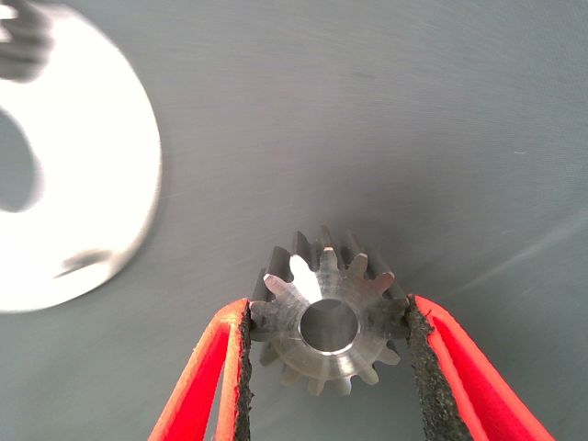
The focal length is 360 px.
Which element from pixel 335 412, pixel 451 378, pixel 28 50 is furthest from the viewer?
pixel 335 412

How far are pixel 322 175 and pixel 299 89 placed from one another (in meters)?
0.04

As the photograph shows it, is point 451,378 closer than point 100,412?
Yes

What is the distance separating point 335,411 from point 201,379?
0.393 feet

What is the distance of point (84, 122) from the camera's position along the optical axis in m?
0.14

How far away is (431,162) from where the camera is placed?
0.14 metres

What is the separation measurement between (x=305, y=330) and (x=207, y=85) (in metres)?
0.10

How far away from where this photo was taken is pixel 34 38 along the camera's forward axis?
5.24 inches

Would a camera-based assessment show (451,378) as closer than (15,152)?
Yes

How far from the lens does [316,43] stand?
13.7 centimetres

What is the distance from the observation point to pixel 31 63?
5.35 inches

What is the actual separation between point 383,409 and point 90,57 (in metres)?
0.20

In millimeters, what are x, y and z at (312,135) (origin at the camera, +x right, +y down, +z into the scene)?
(7, -37, 144)

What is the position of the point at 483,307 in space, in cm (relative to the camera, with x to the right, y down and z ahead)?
(8.2, 3.5, 15.5)

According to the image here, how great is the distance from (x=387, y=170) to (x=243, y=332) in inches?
3.71

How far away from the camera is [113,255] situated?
15.2 centimetres

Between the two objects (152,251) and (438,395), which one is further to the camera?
(152,251)

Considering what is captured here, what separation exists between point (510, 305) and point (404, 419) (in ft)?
0.24

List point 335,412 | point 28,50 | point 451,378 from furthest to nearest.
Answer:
point 335,412
point 28,50
point 451,378

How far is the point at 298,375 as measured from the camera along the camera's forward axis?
3.66 inches

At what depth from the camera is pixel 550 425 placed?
0.16m

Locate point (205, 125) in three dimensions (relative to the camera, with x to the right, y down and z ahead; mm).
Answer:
(-37, -42, 145)

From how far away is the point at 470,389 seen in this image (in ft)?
0.23
